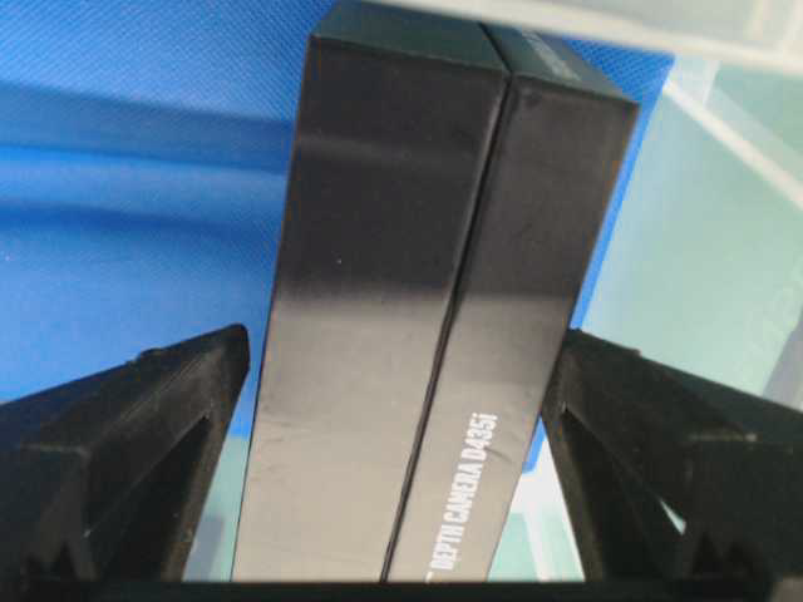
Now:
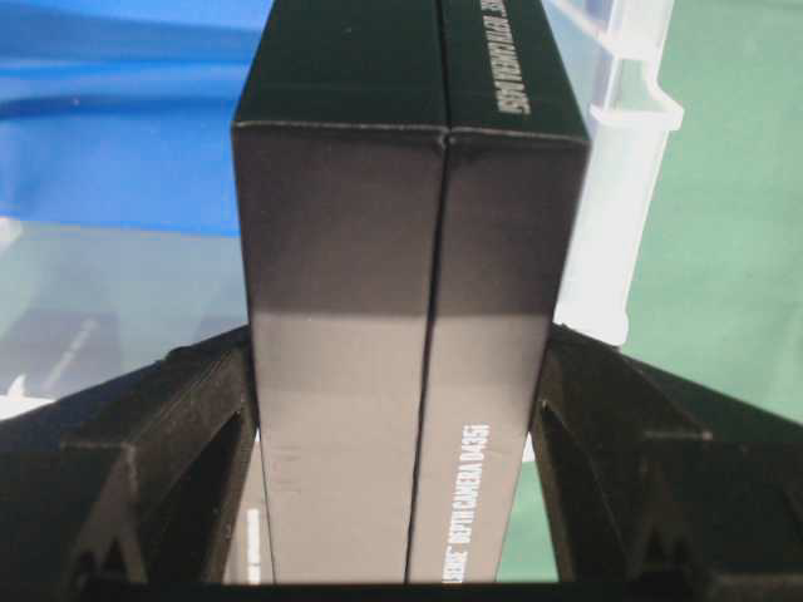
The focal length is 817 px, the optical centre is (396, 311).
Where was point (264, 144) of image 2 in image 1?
moved
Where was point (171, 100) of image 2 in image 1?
[49, 215]
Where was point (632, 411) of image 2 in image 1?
on the gripper
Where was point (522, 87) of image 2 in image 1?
moved
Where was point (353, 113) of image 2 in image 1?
moved
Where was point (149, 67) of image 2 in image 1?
[16, 159]
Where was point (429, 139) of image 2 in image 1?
moved
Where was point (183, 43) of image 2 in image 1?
[73, 127]
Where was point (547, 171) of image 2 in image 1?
moved
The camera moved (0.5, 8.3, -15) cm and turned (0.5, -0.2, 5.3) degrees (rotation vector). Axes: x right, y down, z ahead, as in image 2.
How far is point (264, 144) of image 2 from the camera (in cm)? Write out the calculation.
In image 1: it moved, so can't triangulate
Depth ≈ 10.2 cm
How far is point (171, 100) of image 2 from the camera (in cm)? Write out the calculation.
In image 1: (49, 215)
Lens distortion: small
Corrected for the turn = (49, 215) rotated by (-0.5, 0.2, -5.3) degrees = (46, 255)
Disparity in y = 255 - 100 = 155 px
Pixels from centre = 255 - 311 = -56 px
Depth = (focal length · move down - pixels from centre · move ahead) / disparity = (817 · 8.3 - (-56) · (-15)) / 155 = (6781.1 - 840) / 155 = 5941.1 / 155 = 38.3 cm
